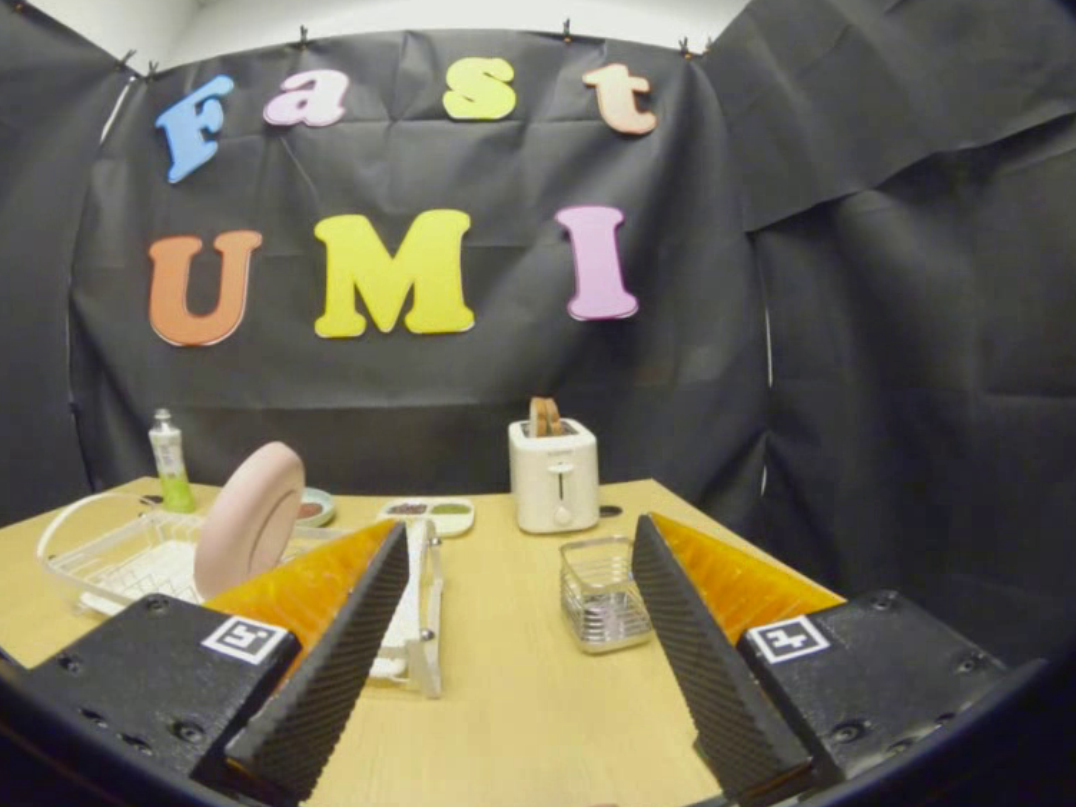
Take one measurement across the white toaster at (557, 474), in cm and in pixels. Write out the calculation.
Real span ≈ 12.6 cm
Endpoints: (510, 478), (597, 472)
Span in the image = sqrt((597 - 510)^2 + (478 - 472)^2) = 87 px
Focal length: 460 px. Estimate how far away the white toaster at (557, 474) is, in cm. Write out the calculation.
Distance from the camera = focal length * real span / span in the image = 460 * 12.6 / 87 = 66.6 cm
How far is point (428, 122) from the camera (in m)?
0.997
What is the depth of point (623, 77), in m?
1.089
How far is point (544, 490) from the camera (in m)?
0.627
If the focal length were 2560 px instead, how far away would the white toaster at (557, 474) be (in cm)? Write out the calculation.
Distance from the camera = focal length * real span / span in the image = 2560 * 12.6 / 87 = 370.8 cm
